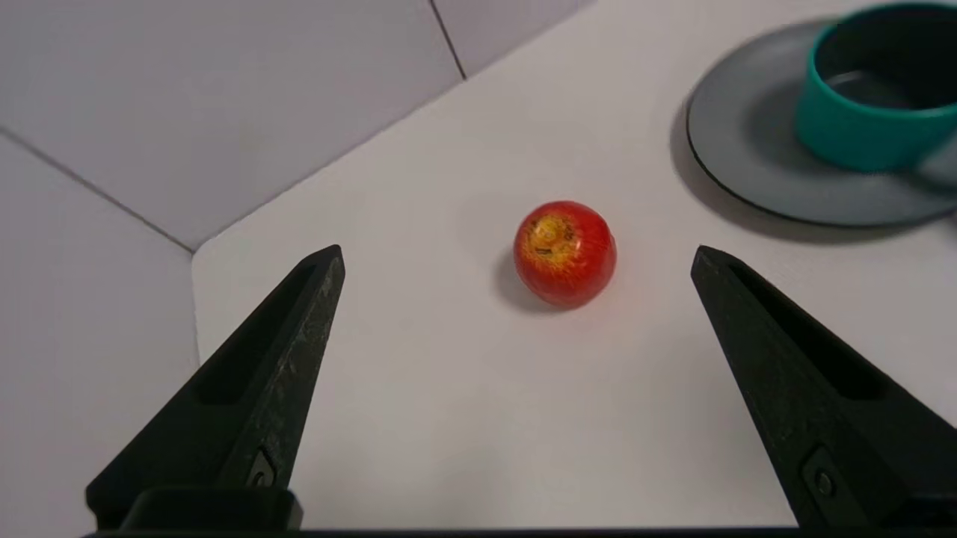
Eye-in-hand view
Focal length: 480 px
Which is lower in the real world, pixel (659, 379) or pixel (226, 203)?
pixel (659, 379)

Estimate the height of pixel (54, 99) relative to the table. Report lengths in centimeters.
approximately 21.0 cm

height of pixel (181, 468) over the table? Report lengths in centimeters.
approximately 31.0 cm

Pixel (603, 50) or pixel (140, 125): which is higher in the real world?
pixel (140, 125)

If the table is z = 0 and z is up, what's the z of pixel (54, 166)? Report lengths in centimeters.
approximately 16.6 cm

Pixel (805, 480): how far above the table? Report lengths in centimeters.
approximately 26.2 cm

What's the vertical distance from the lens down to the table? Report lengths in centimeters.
approximately 36.3 cm

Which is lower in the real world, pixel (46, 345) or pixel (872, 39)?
pixel (872, 39)

